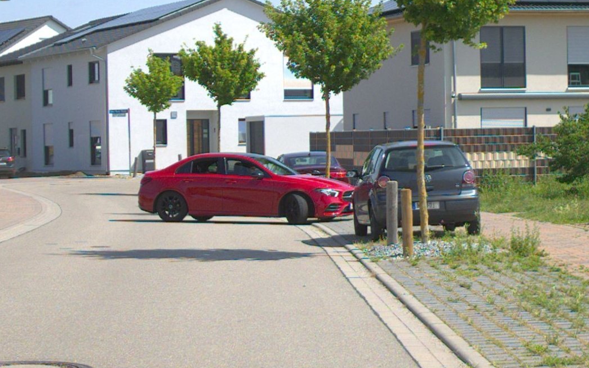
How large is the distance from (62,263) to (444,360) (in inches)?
426

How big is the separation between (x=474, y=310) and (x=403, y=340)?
81.4 inches

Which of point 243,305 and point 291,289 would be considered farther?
point 291,289

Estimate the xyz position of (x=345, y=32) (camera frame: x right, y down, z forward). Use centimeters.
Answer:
(117, -344, 4419)

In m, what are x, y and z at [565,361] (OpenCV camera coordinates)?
(1.82, 1.19, 12.99)

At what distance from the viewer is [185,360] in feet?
44.4

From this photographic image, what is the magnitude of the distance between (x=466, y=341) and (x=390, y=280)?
677 cm

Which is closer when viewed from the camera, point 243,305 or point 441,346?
point 441,346

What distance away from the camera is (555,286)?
18876 mm

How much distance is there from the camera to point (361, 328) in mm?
15917

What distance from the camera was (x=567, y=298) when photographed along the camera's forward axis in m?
17.6

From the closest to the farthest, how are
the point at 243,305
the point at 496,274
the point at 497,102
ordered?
the point at 243,305 → the point at 496,274 → the point at 497,102

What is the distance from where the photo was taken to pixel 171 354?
13893mm

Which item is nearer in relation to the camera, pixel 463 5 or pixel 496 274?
pixel 496 274

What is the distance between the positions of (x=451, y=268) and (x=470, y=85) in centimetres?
4284

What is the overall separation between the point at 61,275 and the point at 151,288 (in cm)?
206

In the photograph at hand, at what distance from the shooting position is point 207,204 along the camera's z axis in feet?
128

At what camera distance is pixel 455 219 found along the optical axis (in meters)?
28.3

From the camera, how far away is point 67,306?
58.8 ft

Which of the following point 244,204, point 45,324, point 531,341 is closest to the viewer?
point 531,341

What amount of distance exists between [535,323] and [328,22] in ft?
96.6

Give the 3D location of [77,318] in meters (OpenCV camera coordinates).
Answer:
(-1.91, 1.18, 17.00)

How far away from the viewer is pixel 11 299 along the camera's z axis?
18.4 meters
